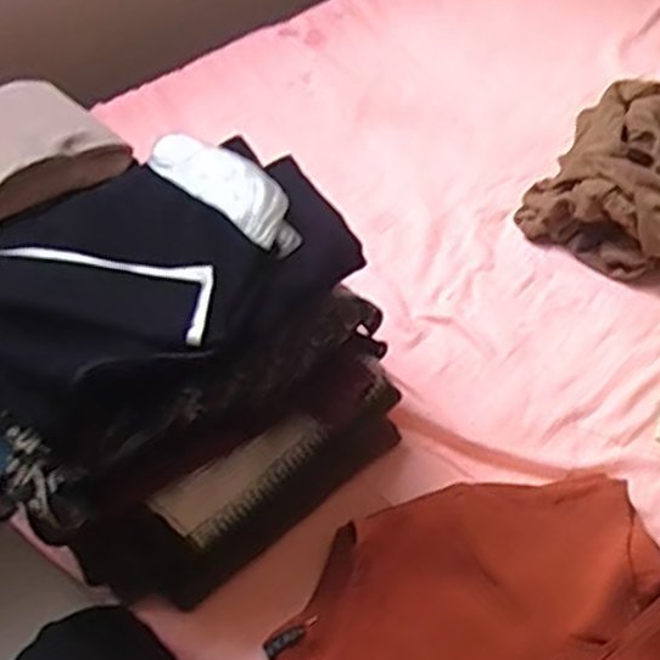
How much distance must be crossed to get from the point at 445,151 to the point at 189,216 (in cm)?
49.2

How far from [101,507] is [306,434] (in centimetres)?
16.5

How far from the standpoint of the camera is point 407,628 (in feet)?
1.861

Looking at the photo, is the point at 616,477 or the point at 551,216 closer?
the point at 616,477

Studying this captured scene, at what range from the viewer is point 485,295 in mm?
839

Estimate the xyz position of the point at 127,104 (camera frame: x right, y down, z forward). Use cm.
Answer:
(-27.0, -30.0, 114.4)

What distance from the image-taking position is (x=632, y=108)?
92.1 centimetres

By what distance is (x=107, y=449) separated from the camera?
0.524m

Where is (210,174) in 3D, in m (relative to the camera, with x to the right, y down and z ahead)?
(-0.088, -0.114, 0.621)

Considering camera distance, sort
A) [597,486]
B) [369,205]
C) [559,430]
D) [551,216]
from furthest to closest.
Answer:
[369,205] > [551,216] > [559,430] > [597,486]

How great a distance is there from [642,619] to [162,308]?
1.371 ft

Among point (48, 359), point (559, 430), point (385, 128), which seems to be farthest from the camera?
point (385, 128)

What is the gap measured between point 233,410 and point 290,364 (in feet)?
0.182

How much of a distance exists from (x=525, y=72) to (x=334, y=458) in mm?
714

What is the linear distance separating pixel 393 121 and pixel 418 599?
2.292ft

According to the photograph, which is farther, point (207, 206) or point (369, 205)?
point (369, 205)

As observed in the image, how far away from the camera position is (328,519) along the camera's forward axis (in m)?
0.655

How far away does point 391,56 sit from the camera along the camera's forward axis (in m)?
1.162

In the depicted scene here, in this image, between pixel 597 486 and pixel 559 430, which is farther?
pixel 559 430

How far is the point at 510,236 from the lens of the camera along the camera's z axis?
0.893 metres

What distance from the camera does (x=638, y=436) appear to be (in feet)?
2.282

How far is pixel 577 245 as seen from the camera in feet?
2.832

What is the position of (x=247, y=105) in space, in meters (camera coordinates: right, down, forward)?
(-0.106, -0.297, 1.117)
